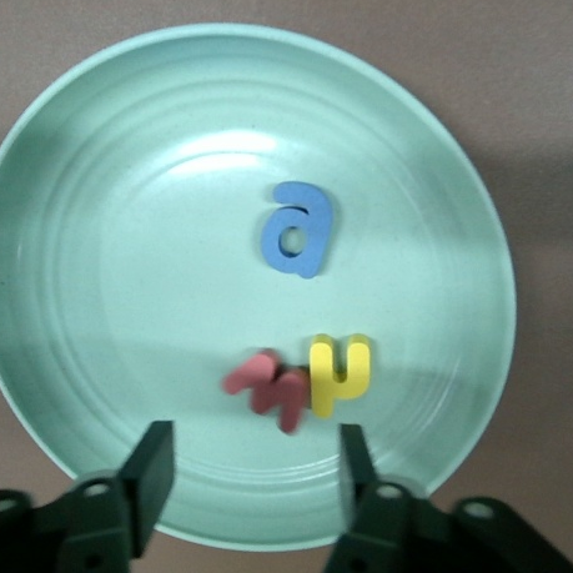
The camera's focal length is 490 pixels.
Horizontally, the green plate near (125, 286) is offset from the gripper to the left.
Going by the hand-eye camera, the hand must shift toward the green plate up.
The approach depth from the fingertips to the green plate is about 41 mm.
